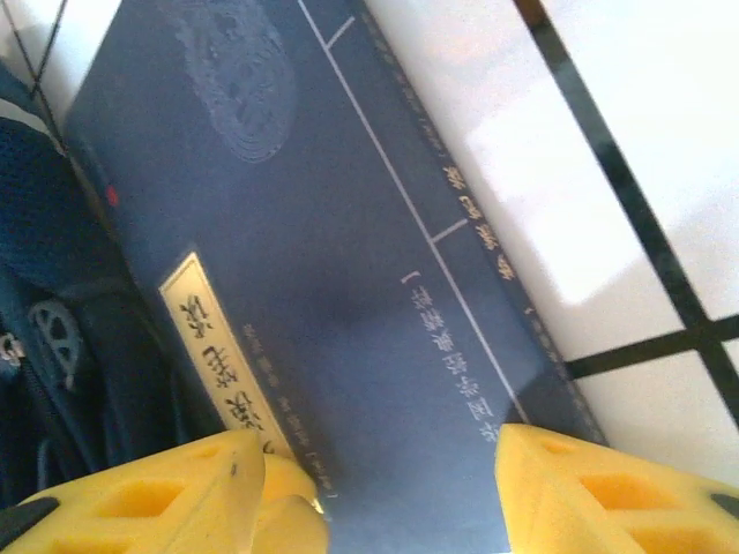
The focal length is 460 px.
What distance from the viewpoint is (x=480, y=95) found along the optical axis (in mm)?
91

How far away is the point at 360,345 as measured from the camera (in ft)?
0.363

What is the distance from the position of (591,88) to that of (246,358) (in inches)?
4.50

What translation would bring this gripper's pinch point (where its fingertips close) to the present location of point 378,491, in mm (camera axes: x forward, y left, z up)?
(25, 0, -20)

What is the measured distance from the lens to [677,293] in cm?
7.8

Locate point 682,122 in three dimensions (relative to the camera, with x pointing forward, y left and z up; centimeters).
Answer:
(7.3, -5.1, 2.6)

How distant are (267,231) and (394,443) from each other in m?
0.064

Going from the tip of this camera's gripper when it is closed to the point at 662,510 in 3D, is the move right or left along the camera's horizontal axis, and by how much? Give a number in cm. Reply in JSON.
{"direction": "right", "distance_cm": 3.6}

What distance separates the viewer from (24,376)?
0.613 feet

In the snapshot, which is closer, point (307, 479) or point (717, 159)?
point (717, 159)

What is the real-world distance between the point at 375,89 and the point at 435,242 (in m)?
0.034

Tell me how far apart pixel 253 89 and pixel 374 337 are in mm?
69

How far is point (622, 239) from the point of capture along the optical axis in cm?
8.1

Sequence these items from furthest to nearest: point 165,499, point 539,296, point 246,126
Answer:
point 246,126
point 539,296
point 165,499

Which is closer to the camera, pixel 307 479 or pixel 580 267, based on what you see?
pixel 580 267

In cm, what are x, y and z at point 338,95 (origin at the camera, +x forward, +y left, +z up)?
(9.9, 0.7, 4.1)

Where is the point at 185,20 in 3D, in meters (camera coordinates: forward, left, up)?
(0.126, 0.051, 0.073)

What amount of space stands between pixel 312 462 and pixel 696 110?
12.1 centimetres

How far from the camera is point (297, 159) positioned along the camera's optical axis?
0.362 ft

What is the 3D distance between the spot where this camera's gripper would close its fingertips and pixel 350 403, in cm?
2.5

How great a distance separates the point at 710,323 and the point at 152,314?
0.171m

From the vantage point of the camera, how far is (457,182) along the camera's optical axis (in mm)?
90

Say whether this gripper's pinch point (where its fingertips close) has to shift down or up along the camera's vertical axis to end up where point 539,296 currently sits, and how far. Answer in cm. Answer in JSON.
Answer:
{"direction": "up", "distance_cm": 3.2}

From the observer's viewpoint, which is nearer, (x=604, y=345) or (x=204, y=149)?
(x=604, y=345)

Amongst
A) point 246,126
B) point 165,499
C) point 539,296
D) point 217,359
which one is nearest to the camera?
point 165,499

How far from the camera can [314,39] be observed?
0.100m

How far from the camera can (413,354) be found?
0.334 ft
